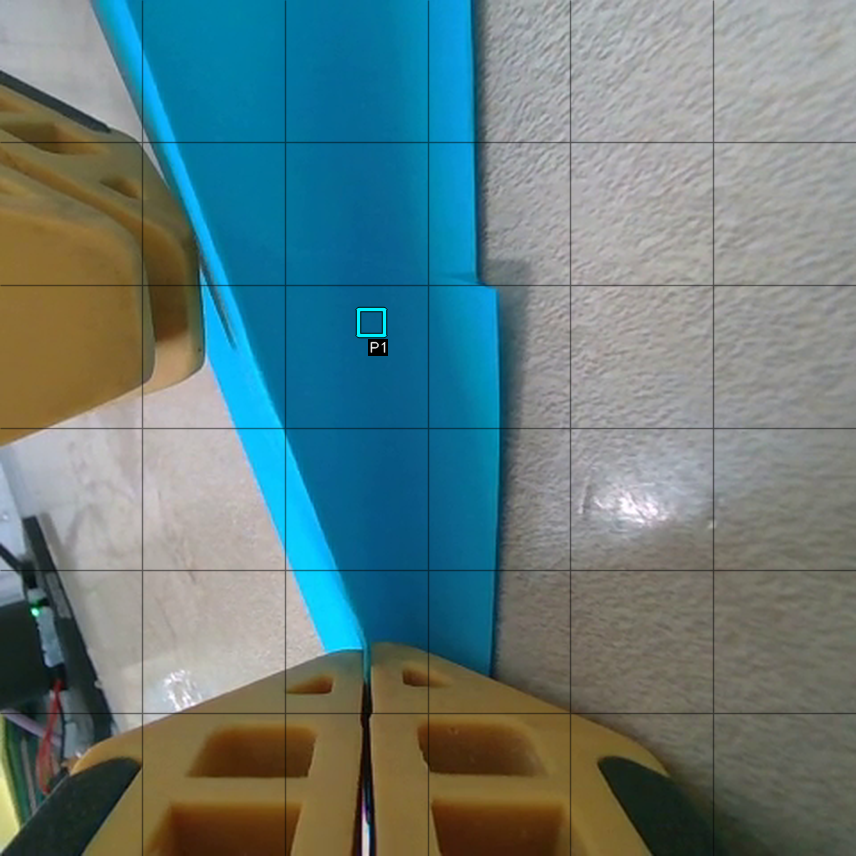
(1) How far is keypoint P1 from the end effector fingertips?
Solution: roughly 4.9 cm
